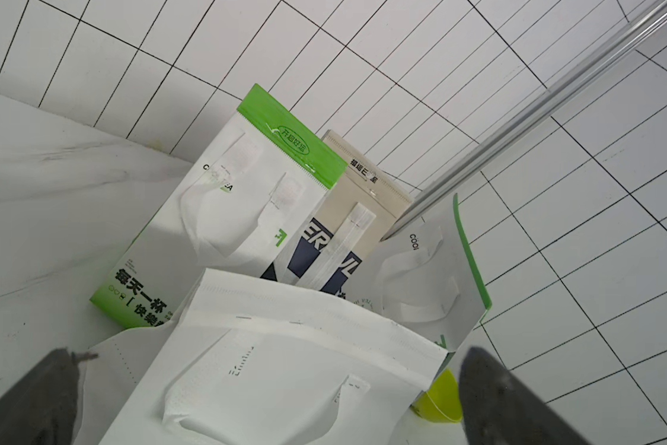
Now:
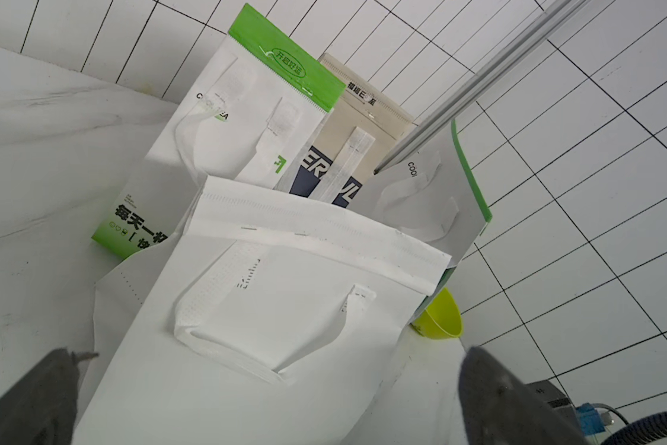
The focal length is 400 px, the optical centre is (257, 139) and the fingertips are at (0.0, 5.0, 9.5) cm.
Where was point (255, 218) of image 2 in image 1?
[250, 307]
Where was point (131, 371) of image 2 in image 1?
out of view
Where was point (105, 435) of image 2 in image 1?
out of view
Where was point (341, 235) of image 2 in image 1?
[337, 325]
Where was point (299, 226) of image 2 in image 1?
[295, 315]
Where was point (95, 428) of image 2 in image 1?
out of view
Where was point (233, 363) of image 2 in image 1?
out of view
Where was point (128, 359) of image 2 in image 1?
[117, 444]
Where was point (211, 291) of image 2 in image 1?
[203, 379]
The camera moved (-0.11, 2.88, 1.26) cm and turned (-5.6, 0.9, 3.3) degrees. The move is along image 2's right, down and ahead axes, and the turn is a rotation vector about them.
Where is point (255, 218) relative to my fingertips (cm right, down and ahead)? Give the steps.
In image 1: (250, 307)
Lens distortion: small, but non-square pixels can throw off triangulation
Estimated depth ≈ 24.9 cm
Right of the camera ≈ -0.1 cm
Down from the camera ≈ 4.6 cm
Offset = (right, down, depth) - fingertips = (-0.1, 4.6, 24.9) - (0.0, 5.0, 9.5) = (-0.1, -0.4, 15.4) cm
Between the fingers? no
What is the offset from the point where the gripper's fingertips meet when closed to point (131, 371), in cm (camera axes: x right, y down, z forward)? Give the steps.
In image 1: out of view, so can't triangulate
Estimated depth ≈ 26.2 cm
Right of the camera ≈ -8.3 cm
Down from the camera ≈ 14.2 cm
Offset = (right, down, depth) - fingertips = (-8.3, 14.2, 26.2) - (0.0, 5.0, 9.5) = (-8.3, 9.2, 16.7) cm
Between the fingers? no
